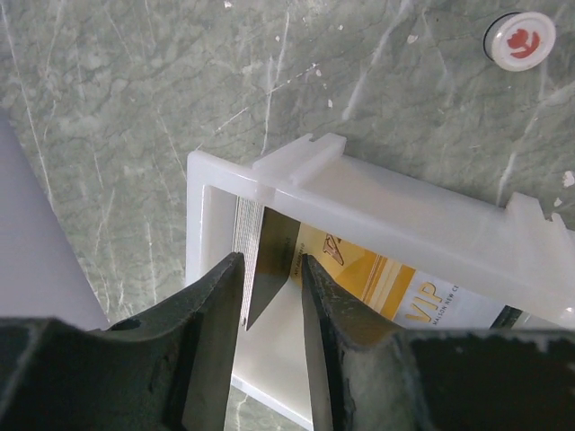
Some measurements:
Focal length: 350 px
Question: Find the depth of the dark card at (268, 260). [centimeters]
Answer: Measured from the camera, the dark card at (268, 260) is 18.1 cm away.

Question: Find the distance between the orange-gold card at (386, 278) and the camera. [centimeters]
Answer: Seen from the camera, the orange-gold card at (386, 278) lies at a depth of 17.8 cm.

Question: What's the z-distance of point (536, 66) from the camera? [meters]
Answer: In this image, the depth of point (536, 66) is roughly 0.137 m.

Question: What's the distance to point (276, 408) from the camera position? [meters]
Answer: Looking through the camera, point (276, 408) is about 0.174 m away.

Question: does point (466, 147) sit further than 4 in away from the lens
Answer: Yes.

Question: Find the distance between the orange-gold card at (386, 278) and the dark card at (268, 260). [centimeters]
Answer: The actual distance between the orange-gold card at (386, 278) and the dark card at (268, 260) is close to 6.1 cm.

